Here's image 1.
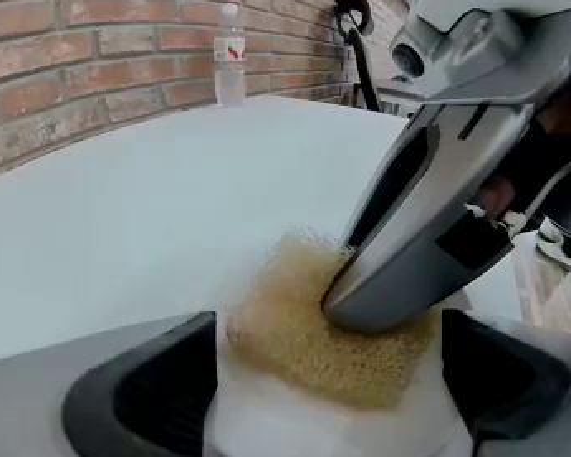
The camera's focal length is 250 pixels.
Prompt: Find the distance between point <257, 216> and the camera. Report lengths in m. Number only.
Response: 0.205

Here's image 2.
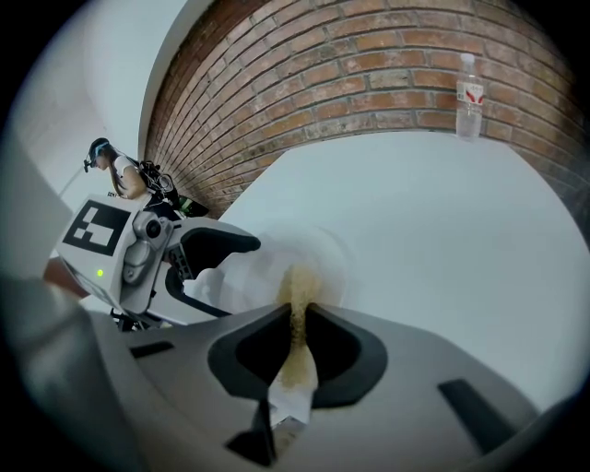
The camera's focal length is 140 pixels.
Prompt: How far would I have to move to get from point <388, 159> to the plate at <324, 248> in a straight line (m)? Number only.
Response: 0.239

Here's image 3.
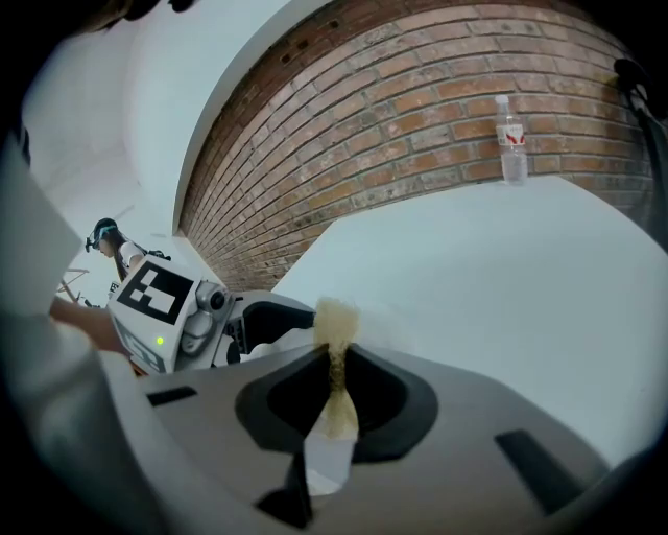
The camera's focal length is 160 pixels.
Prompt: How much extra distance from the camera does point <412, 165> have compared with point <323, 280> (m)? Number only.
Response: 0.094

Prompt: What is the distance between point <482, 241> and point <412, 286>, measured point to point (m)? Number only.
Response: 0.140

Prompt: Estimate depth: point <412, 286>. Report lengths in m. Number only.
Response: 0.195

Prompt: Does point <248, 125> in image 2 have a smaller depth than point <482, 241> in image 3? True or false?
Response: false

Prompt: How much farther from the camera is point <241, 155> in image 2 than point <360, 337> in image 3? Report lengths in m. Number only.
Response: 0.468

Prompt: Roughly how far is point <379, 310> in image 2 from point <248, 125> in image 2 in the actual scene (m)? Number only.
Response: 0.726

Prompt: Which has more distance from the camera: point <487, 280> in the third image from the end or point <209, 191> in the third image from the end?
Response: point <209, 191> in the third image from the end

